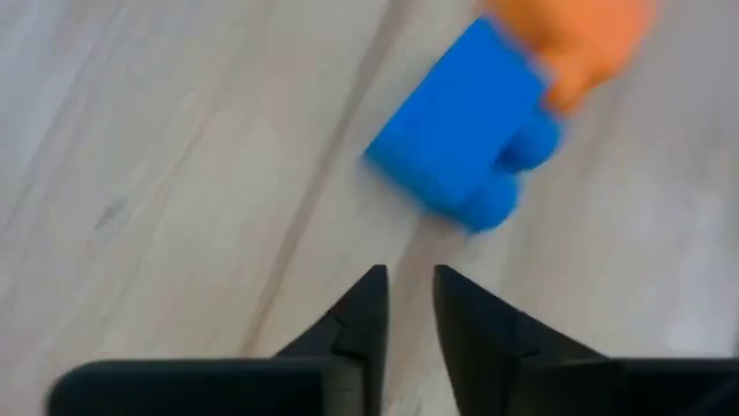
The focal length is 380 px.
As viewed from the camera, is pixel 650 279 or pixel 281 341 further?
pixel 650 279

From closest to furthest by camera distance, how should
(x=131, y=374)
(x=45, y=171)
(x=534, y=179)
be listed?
(x=131, y=374), (x=45, y=171), (x=534, y=179)

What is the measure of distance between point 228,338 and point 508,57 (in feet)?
0.503

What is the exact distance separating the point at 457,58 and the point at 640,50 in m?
0.124

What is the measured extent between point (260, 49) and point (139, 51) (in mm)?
46

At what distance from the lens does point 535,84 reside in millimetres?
142

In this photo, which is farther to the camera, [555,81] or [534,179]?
[534,179]

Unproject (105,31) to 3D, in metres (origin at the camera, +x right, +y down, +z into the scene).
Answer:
(-0.102, -0.069, 0.142)

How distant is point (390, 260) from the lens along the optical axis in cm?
16.1

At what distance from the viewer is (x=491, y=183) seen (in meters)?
0.146

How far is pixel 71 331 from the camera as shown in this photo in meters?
0.136

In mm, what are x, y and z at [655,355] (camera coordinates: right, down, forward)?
(144, 73, 188)

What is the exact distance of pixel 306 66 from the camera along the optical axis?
0.514 ft

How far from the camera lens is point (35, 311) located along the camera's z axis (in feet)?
0.439

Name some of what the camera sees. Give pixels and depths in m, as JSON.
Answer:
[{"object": "blue block", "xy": [462, 131], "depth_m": 0.137}]

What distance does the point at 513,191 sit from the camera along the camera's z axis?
154mm

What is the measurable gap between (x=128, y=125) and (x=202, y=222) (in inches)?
1.82

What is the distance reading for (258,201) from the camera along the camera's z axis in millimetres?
151
